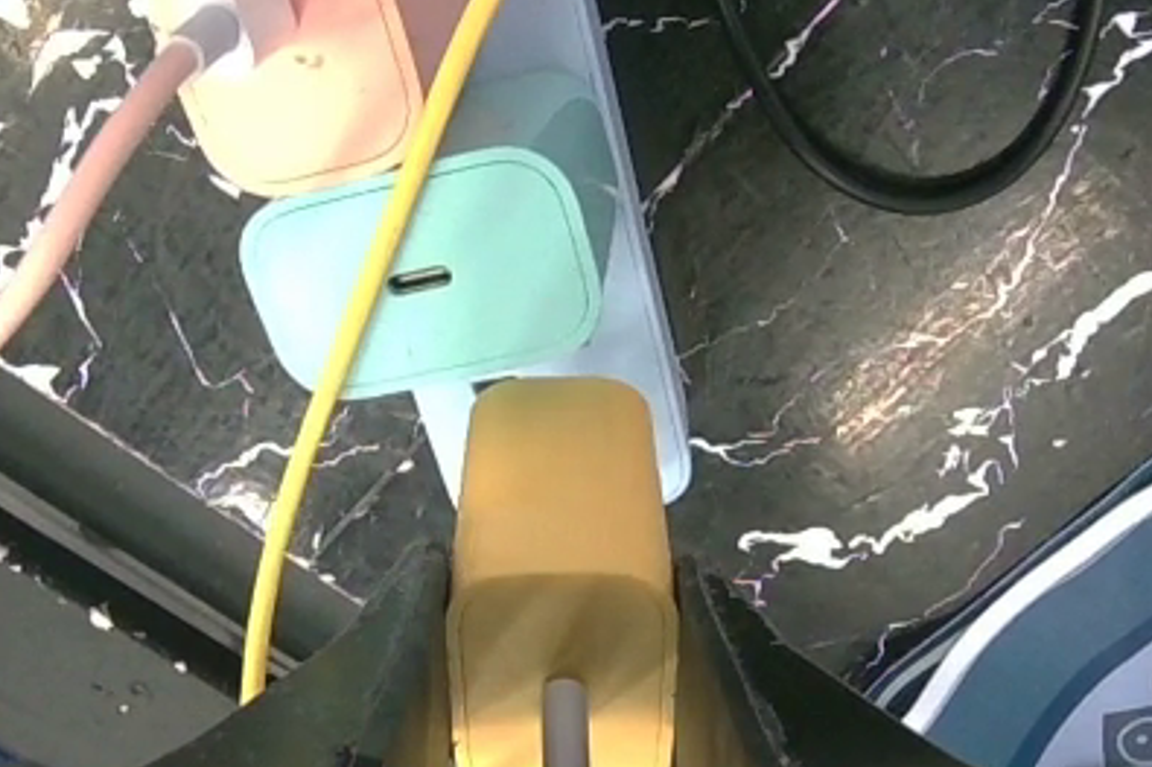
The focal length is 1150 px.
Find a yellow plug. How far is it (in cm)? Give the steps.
Location: (564, 546)
Edges: (453, 596), (672, 596)
Apparent size = 672 − 453 = 219 px
Real size ≈ 2.5 cm
Depth = focal length × real size ÷ apparent size = 1150 × 2.5 ÷ 219 = 13.1 cm
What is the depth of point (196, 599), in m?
0.270
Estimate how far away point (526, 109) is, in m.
0.145
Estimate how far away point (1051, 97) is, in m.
0.189
